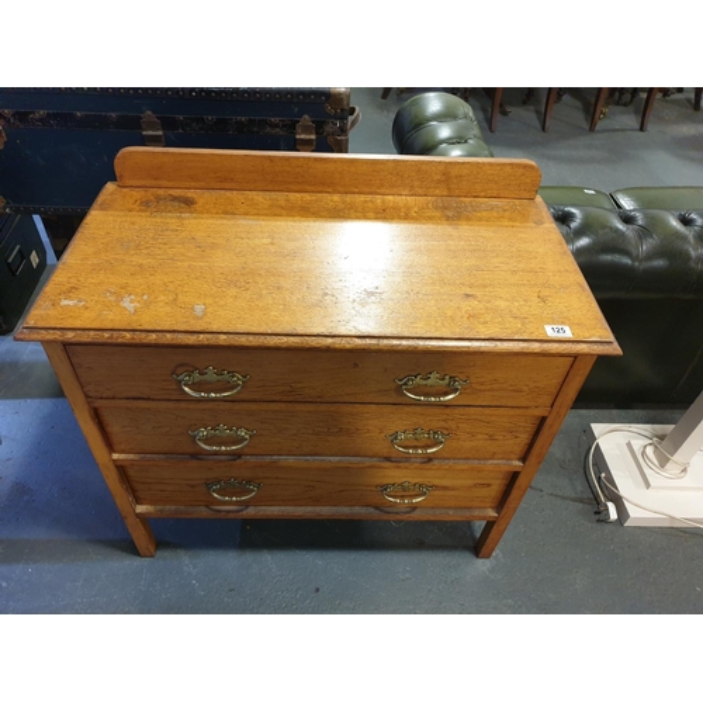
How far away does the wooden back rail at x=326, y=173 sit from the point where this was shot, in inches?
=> 52.2 inches
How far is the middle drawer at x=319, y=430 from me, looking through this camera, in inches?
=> 50.2 inches
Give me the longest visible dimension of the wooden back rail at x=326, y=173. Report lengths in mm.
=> 781 millimetres
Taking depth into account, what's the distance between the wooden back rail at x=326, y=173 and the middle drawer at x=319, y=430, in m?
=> 0.474 metres
